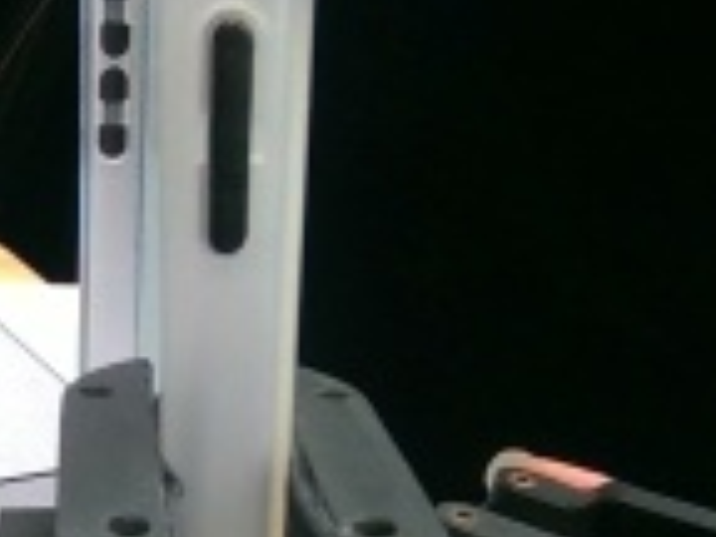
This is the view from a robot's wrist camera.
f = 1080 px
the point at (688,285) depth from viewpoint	1.2 meters
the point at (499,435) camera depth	1.3 meters
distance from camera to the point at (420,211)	1.4 meters
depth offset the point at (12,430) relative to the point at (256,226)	0.2 meters
